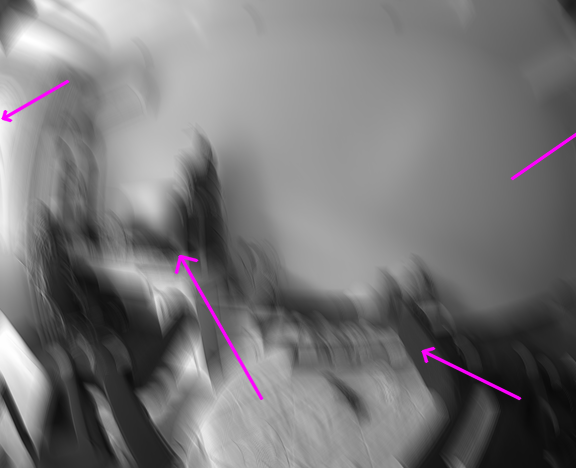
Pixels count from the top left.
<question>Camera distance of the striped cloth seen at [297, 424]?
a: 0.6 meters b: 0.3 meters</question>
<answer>b</answer>
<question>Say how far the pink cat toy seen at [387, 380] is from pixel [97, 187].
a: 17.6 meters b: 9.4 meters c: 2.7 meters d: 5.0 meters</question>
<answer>c</answer>
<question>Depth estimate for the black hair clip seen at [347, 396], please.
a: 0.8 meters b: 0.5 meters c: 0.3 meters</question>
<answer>c</answer>
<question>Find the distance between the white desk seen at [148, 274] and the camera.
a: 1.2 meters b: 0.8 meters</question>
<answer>a</answer>
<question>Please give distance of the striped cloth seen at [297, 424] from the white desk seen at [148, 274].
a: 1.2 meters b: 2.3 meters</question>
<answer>a</answer>
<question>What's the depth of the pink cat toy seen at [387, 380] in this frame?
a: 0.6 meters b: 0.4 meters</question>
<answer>b</answer>
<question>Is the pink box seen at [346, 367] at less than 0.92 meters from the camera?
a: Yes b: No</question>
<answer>a</answer>
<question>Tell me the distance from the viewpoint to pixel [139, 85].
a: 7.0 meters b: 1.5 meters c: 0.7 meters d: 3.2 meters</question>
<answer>b</answer>
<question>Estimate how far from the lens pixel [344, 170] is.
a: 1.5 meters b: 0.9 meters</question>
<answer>a</answer>
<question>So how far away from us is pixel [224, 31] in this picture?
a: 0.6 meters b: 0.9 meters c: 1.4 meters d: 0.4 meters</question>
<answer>c</answer>
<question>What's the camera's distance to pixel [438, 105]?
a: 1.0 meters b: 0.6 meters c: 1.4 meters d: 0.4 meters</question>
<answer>c</answer>
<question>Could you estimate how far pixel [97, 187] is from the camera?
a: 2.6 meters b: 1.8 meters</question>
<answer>b</answer>
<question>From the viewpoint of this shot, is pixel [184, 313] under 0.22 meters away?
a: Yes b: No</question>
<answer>a</answer>
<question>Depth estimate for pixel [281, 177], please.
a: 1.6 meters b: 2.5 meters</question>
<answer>a</answer>
